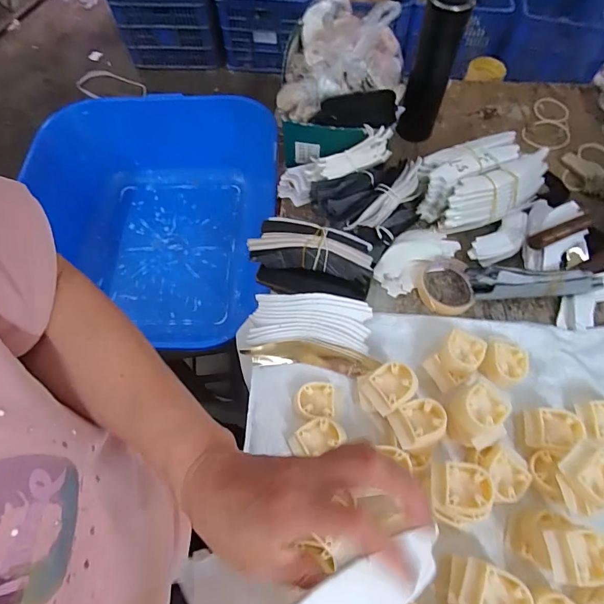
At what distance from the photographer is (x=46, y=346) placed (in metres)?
0.26

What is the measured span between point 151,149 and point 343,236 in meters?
0.62

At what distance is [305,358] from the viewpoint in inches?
20.98

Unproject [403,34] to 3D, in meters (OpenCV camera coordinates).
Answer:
(0.417, -1.095, 1.634)

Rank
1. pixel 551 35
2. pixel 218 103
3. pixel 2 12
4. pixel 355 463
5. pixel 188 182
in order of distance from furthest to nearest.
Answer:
1. pixel 2 12
2. pixel 551 35
3. pixel 188 182
4. pixel 218 103
5. pixel 355 463

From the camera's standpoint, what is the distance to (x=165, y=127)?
3.097 ft

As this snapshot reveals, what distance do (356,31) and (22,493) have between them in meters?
0.71

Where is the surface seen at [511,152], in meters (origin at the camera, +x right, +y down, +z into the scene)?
(0.330, -0.235, 0.623)

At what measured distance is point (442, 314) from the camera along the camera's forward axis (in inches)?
22.76

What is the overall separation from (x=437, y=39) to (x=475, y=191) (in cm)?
22.9

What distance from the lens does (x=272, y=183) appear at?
38.63 inches

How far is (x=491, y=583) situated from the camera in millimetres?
390

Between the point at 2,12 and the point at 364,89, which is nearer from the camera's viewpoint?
the point at 364,89

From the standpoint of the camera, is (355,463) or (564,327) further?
(564,327)

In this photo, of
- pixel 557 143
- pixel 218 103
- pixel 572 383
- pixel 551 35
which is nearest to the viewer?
pixel 572 383

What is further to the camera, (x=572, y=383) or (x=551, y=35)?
(x=551, y=35)

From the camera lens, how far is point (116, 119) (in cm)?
93.6

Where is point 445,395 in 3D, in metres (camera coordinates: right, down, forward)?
(0.183, 0.119, 0.508)

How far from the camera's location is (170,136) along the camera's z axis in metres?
0.95

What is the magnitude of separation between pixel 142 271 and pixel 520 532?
2.721ft

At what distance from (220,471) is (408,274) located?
17.16 inches

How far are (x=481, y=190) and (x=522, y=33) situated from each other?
5.067 feet

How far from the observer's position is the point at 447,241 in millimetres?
633
